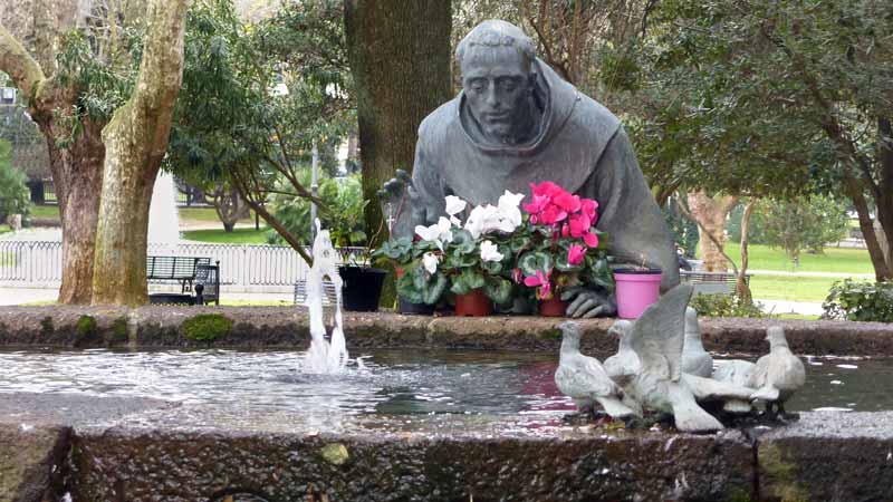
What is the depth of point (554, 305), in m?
6.453
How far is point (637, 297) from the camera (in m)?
6.297
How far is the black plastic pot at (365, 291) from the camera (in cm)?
687.1
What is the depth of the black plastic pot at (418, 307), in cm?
652.3
